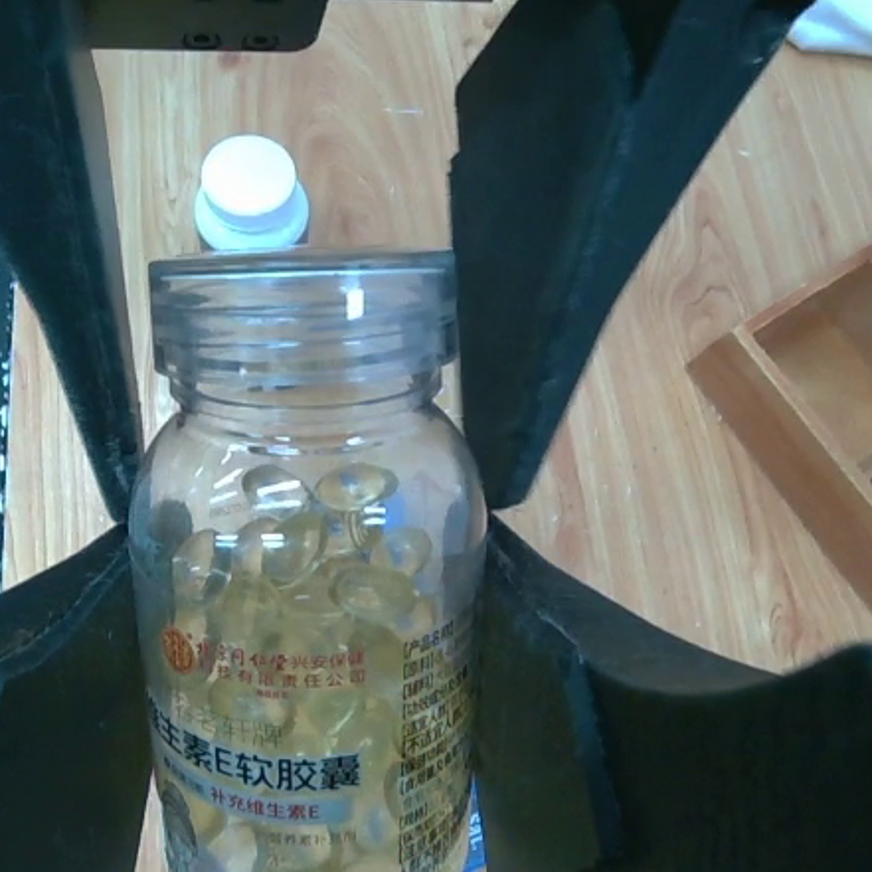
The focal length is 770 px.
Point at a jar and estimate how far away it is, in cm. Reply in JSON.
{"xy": [307, 519], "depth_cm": 9.0}
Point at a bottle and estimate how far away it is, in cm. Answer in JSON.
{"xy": [250, 198], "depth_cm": 31.2}
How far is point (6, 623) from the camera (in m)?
0.09
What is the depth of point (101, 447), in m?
0.10
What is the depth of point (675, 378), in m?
0.40
